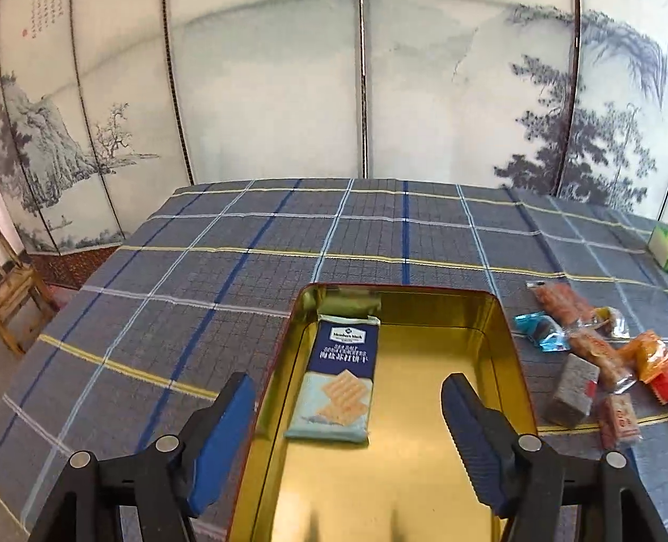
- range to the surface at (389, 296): 0.289 meters
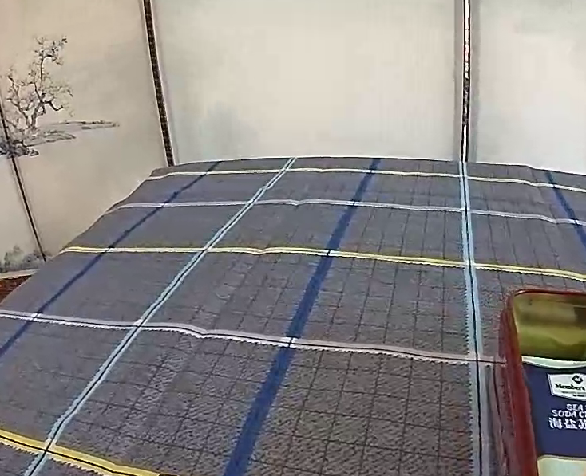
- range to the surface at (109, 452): 0.208 meters
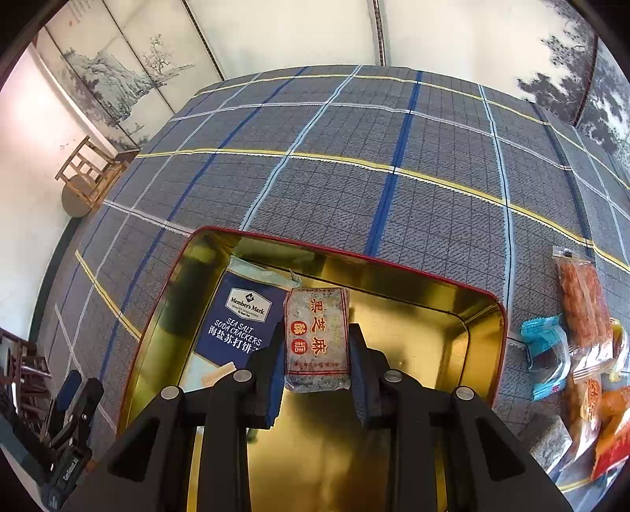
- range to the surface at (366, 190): 0.185 meters
